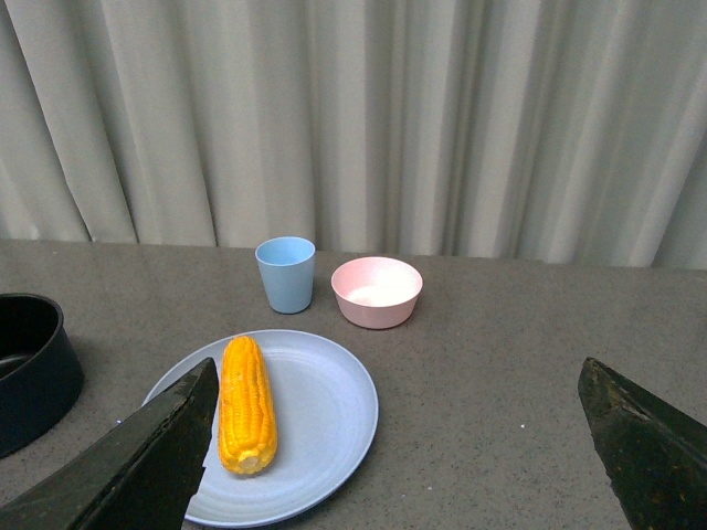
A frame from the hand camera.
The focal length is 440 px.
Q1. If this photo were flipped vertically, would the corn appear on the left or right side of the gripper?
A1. left

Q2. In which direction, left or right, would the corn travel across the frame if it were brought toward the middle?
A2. right

